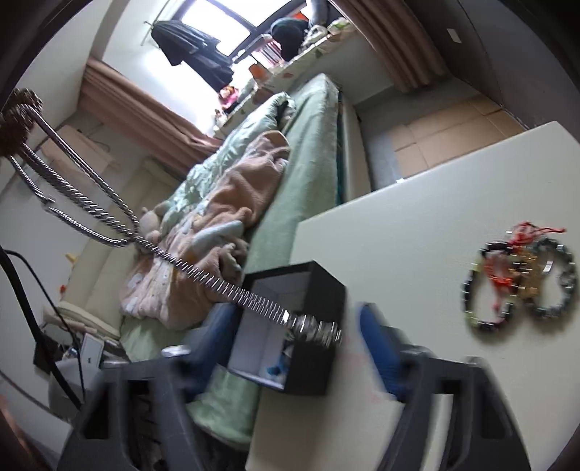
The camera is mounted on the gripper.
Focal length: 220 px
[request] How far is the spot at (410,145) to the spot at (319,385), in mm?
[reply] 1105 millimeters
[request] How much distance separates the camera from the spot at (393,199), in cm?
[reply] 23.9 centimeters
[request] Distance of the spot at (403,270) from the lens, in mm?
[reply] 187 millimeters
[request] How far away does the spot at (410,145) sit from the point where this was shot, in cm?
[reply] 89.3 centimeters
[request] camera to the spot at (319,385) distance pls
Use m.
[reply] 0.164 meters
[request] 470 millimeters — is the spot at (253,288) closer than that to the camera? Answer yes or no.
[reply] yes
